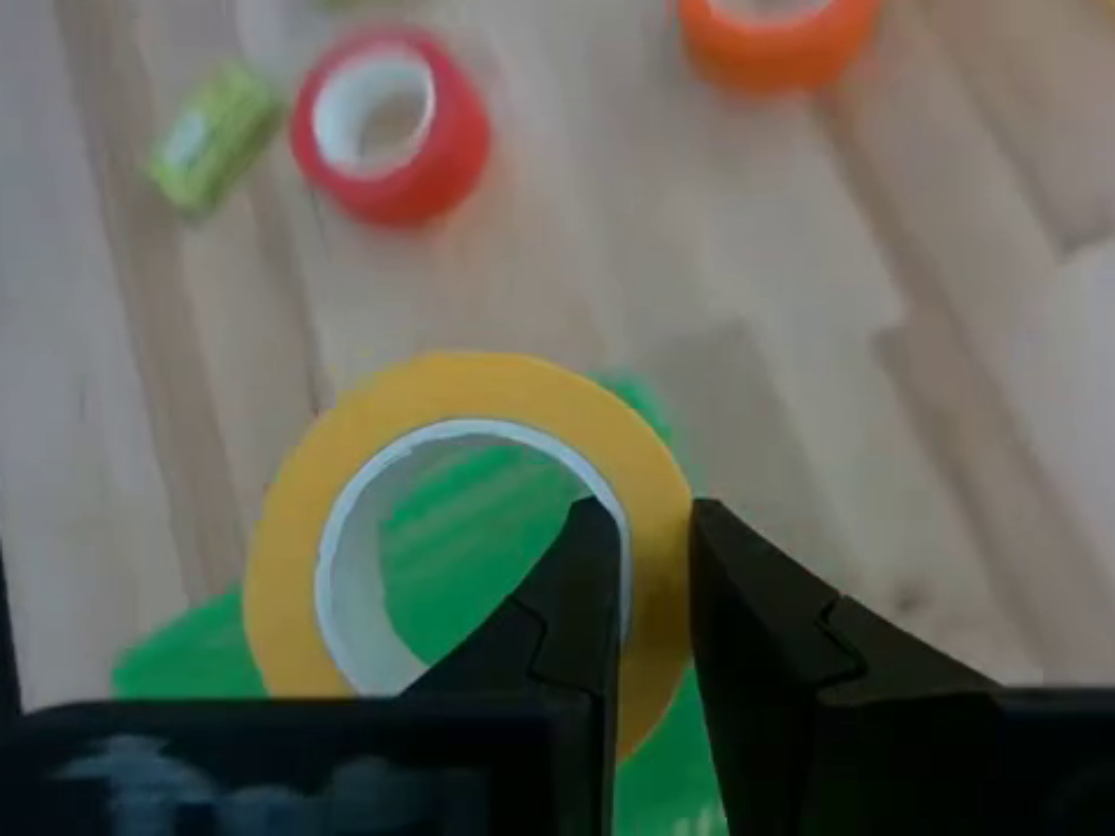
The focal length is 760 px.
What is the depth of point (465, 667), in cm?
6.2
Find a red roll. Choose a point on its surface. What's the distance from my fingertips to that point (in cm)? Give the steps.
Where the fingertips would meet: pixel (666, 542), depth ≈ 10.9 cm
Red roll: pixel (403, 184), depth ≈ 23.7 cm
Forward = object depth − fingertip depth = 23.7 − 10.9 = 12.8 cm
Right of the fingertips ≈ -7.0 cm
Down from the fingertips ≈ -9.0 cm
Distance = √(forward² + right² + down²) = √(12.8² + (-7.0)² + (-9.0)²) = 17.1 cm
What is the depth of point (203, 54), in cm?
29.5
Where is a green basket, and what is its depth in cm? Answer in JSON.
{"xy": [196, 662], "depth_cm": 19.7}
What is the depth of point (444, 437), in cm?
10.9
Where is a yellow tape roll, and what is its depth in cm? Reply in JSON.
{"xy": [444, 398], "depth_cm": 11.0}
